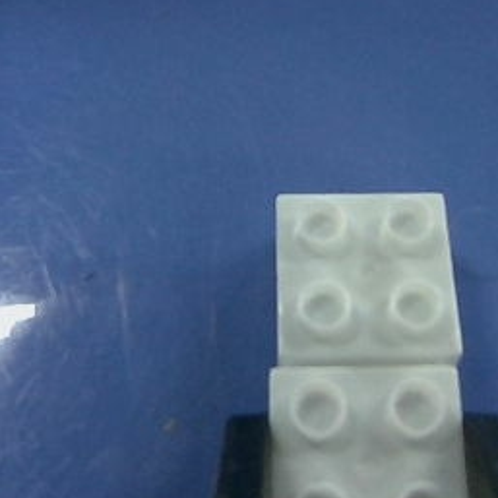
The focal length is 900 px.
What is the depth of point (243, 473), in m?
0.136
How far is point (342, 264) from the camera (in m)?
0.164
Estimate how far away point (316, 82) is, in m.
0.210
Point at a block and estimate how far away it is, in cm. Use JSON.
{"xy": [365, 272], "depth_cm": 16.3}
